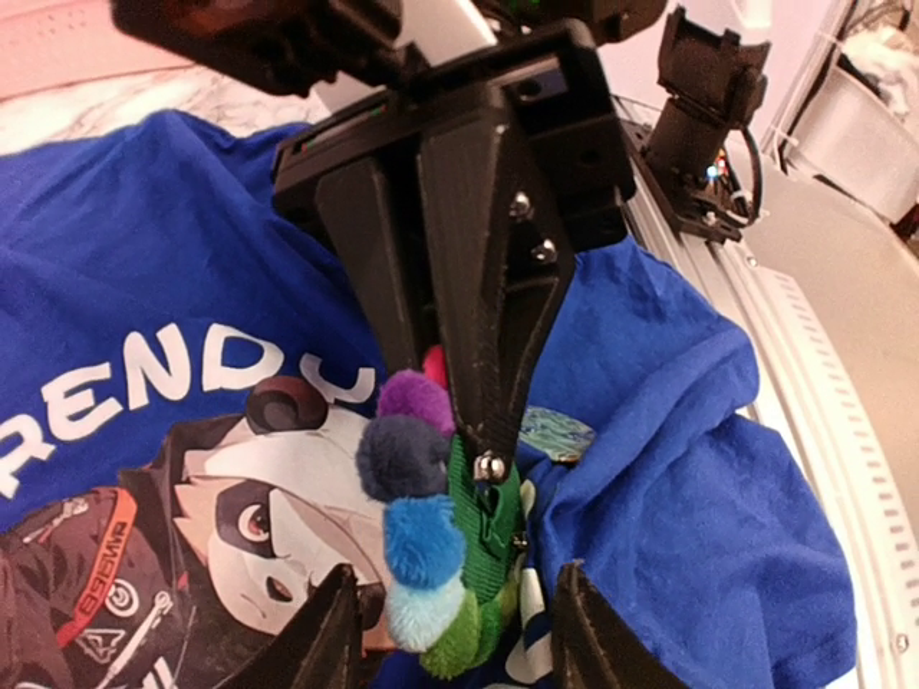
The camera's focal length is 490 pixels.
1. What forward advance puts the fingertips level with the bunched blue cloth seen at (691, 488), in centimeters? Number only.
6.3
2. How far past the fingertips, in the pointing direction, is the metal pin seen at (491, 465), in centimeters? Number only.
1.5
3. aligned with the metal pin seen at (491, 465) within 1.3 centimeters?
No.
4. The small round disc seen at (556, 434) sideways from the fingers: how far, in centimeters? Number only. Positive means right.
2.9
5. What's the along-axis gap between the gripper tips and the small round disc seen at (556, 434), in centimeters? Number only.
5.6
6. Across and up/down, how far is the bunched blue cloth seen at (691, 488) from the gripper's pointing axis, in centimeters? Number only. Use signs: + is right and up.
[8.7, -3.3]
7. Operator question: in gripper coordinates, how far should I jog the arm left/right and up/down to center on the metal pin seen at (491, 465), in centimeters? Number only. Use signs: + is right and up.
[0.7, 2.2]
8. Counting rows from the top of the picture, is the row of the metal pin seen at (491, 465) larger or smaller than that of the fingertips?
Smaller.
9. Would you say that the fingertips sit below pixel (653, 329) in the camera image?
Yes.
